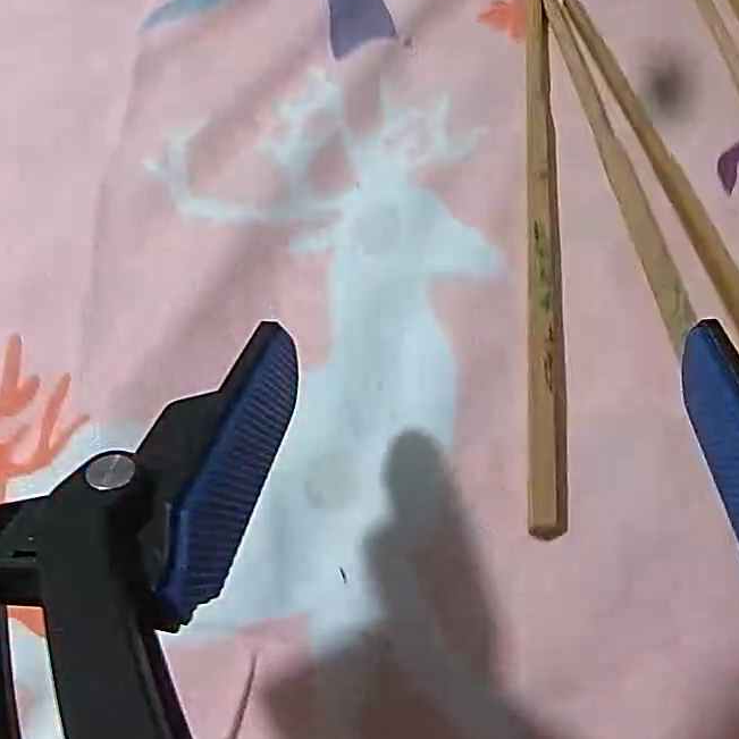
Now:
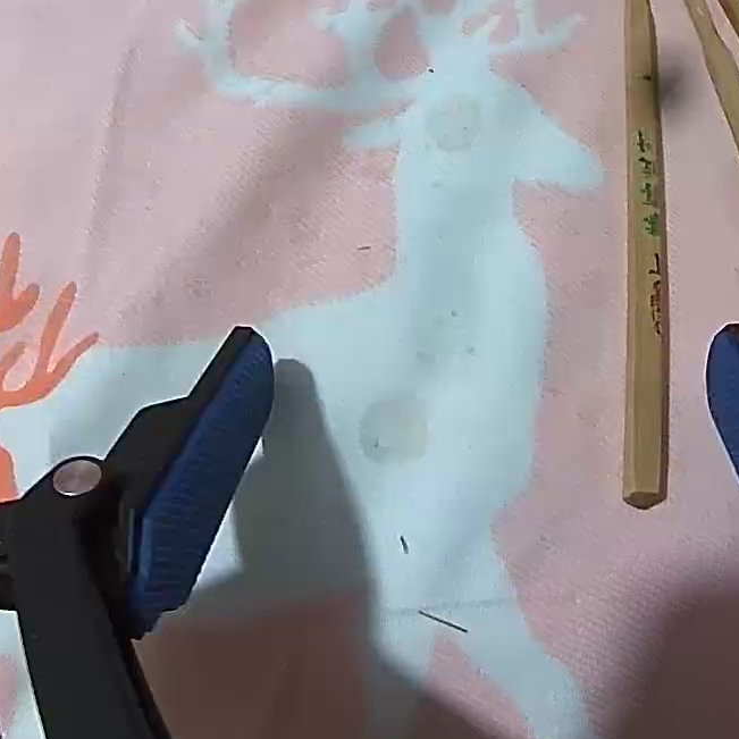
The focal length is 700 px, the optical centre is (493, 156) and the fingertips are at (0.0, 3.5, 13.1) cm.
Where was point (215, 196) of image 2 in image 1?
[181, 299]
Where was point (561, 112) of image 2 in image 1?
[468, 213]
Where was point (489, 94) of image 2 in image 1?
[407, 202]
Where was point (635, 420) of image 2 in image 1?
[536, 466]
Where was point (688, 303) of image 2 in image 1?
[581, 366]
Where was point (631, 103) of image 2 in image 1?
[530, 199]
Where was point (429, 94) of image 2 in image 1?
[356, 206]
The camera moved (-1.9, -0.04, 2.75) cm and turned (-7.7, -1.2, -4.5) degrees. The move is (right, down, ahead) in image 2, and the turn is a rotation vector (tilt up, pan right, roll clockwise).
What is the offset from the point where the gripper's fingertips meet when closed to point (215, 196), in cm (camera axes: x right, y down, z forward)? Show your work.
Match in image 1: (181, 299)
Lens distortion: too large to triangulate
Estimated depth ≈ 14.1 cm
Right of the camera ≈ -5.9 cm
Down from the camera ≈ 0.9 cm
From the fingertips = (right, down, depth) − fingertips = (-5.9, 0.9, 14.1) − (0.0, 3.5, 13.1) = (-5.9, -2.6, 1.0) cm
Is that point where the fingertips would close? no
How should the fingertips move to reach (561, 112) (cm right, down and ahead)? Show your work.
Match in image 1: (468, 213)
Lens distortion: small
Corrected for the turn = (468, 213) rotated by (7.7, 1.2, 4.5) degrees = (482, 117)
Disparity in x = 482 − 561 = -79 px
Pixels from centre = 482 − 493 = -11 px
Depth = (focal length × move right − pixels from centre × move ahead) ÷ disparity = (700 × (-1.9) − (-11) × 2.75) ÷ (-79) = (-1330 − (-30.25)) ÷ (-79) = -1299.75 ÷ (-79) = 16.5 cm
Right of the camera = (x − centre x) × depth ÷ focal length = (561 − 493) × 16.5 ÷ 700 = 1.6 cm
Down from the camera = (y − centre y) × depth ÷ focal length = (112 − 156) × 16.5 ÷ 700 = -1.0 cm
From the fingertips = (right, down, depth) − fingertips = (1.6, -1.0, 16.5) − (0.0, 3.5, 13.1) = (1.6, -4.5, 3.4) cm
Is that point where the fingertips would close? no
